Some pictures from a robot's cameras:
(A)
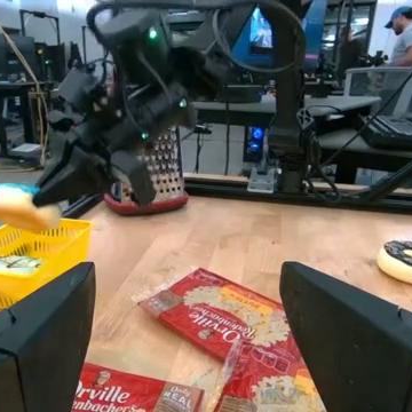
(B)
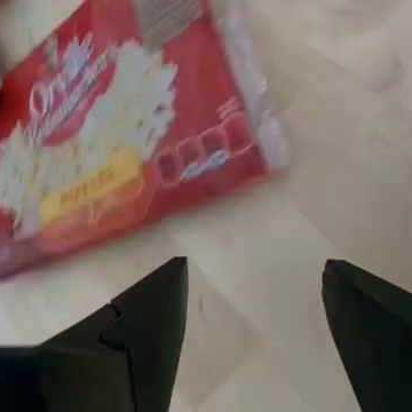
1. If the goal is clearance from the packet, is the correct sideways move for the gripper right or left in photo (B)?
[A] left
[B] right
B
